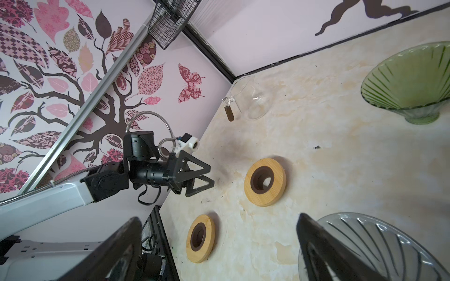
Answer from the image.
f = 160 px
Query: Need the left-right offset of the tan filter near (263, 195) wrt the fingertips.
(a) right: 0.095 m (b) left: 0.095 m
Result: a
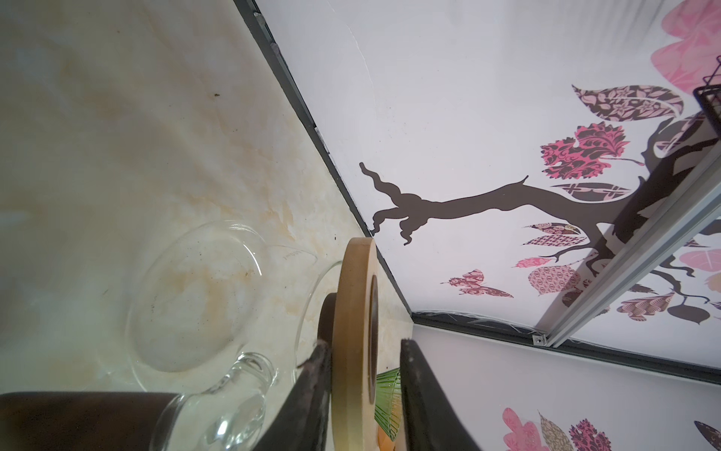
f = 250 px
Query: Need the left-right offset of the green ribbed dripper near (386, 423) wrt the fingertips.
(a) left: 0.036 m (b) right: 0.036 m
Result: b
